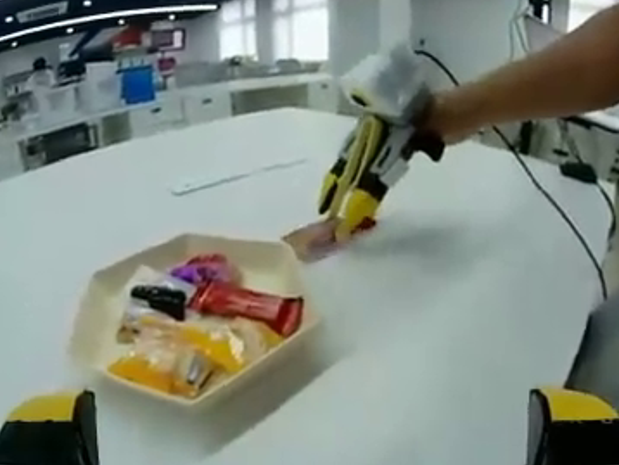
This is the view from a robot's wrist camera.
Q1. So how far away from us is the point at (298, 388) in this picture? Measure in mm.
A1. 244

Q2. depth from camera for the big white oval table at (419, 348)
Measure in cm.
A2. 27.7

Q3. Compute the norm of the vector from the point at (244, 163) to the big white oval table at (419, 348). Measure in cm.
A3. 55.8

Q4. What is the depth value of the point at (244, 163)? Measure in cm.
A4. 73.2

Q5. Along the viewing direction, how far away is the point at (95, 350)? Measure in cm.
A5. 24.9

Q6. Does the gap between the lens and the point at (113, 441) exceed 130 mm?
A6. Yes.

